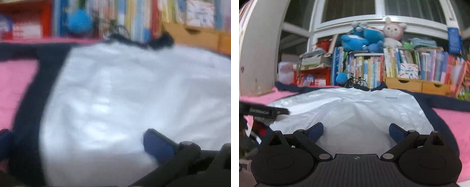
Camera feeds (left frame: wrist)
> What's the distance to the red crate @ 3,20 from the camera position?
551 millimetres
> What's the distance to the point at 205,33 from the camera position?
652 millimetres
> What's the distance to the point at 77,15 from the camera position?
562 millimetres
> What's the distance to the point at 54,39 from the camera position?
580 millimetres
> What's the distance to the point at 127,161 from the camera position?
123 millimetres
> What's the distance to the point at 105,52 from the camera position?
399 millimetres
